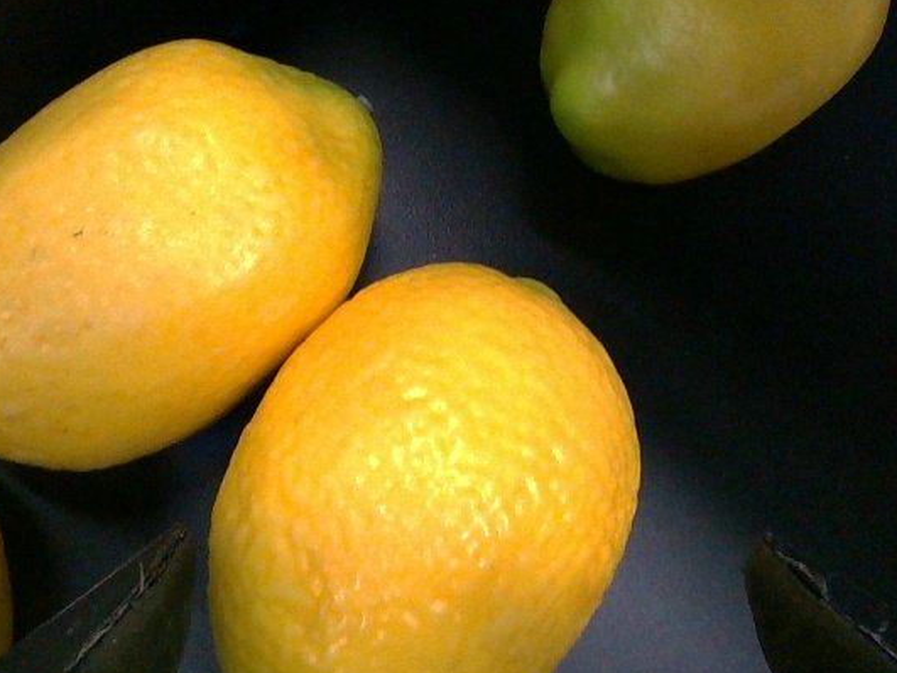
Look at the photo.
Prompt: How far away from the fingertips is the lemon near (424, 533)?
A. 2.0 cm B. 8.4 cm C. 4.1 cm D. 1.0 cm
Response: A. 2.0 cm

